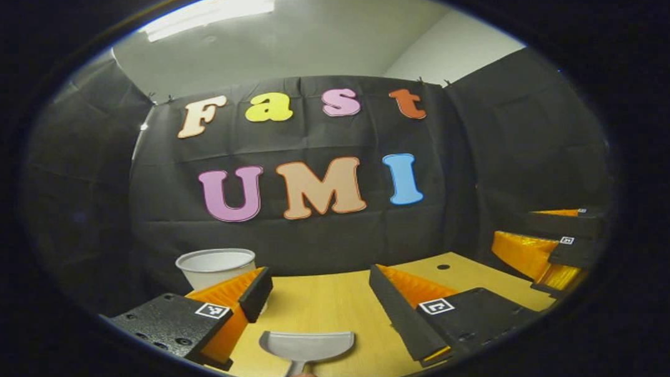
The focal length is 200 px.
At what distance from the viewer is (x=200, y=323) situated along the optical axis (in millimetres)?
45

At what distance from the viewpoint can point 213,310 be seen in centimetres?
5.7

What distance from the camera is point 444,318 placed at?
5.4cm

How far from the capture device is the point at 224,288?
0.285ft

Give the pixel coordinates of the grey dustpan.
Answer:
(305, 344)

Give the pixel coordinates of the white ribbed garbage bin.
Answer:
[215,261]

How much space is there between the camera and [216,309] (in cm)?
5.8

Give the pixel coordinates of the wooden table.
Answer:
(331, 304)

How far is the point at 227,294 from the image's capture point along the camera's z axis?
0.08 meters
